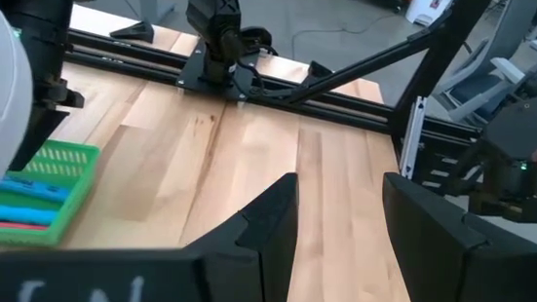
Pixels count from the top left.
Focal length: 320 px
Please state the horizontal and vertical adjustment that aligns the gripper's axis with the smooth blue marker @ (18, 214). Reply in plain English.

The alignment correction needed for the smooth blue marker @ (18, 214) in the tool frame is 32.6 cm to the left and 13.8 cm down.

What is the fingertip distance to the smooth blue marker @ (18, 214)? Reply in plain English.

The straight-line distance between the gripper tips and the smooth blue marker @ (18, 214) is 40.0 cm.

